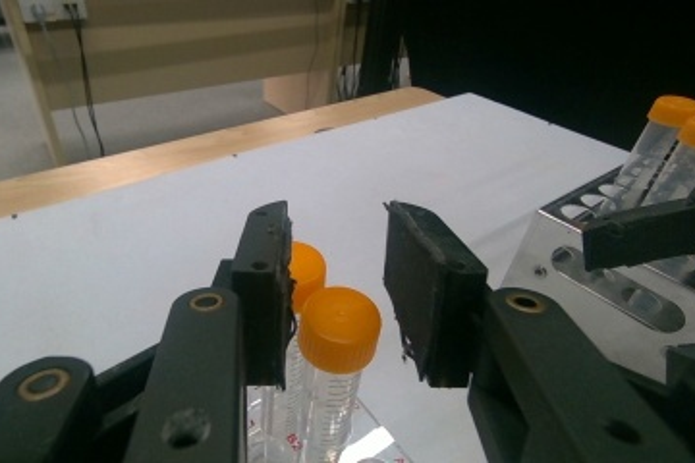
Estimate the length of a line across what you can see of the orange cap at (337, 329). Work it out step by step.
True size ≈ 1.9 cm
Endpoints: (302, 321), (377, 339)
Size in the image = √((377 - 302)² + (339 - 321)²) = 77 px
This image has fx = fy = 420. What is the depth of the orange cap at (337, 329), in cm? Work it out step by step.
Depth = focal length × true size / size in the image = 420 × 1.9 / 77 = 10.4 cm
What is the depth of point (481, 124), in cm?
53.2
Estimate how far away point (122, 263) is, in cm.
29.5
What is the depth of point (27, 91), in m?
2.486
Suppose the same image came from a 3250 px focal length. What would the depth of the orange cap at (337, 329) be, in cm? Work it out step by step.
Depth = focal length × true size / size in the image = 3250 × 1.9 / 77 = 80.2 cm
